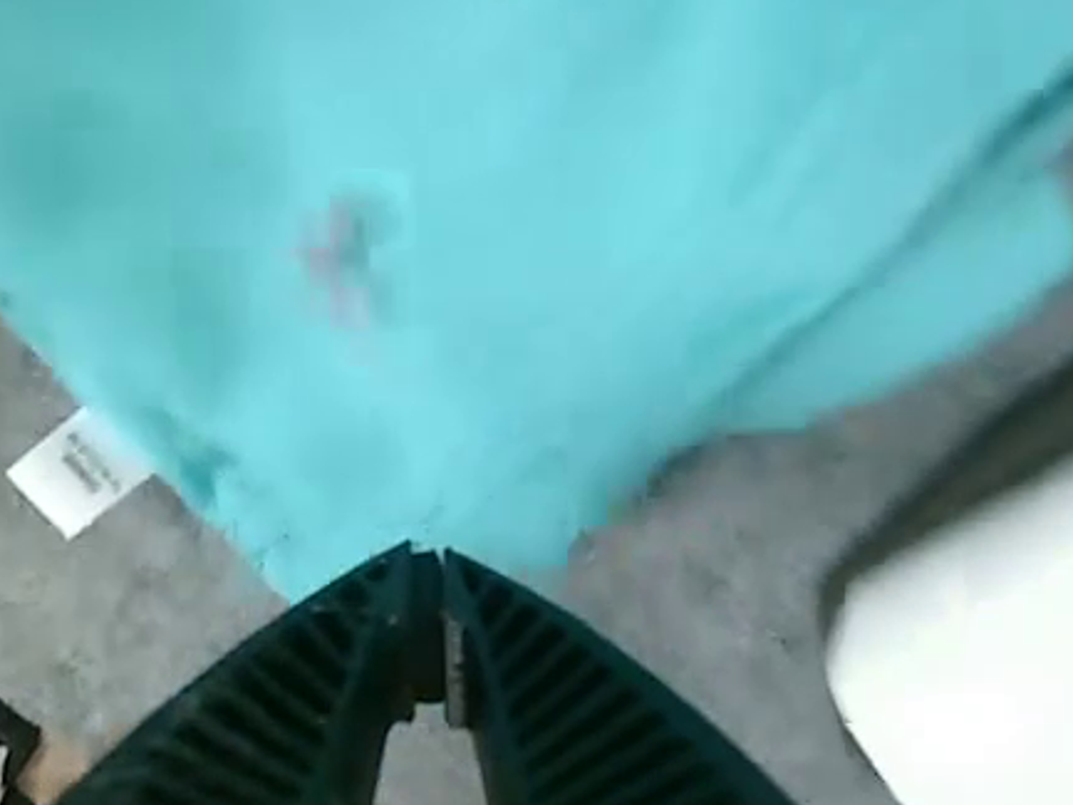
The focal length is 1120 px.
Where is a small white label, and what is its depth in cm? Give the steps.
Position in the image: (78, 471)
Opposite edges: (45, 436), (108, 506)
Size in pixels = sqrt((108 - 45)^2 + (506 - 436)^2) = 94 px
Real size: about 1.7 cm
Distance from the camera = focal length * real size / size in pixels = 1120 * 1.7 / 94 = 20.3 cm
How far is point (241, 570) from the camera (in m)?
0.213
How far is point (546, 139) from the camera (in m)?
0.160
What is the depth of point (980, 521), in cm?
16.2
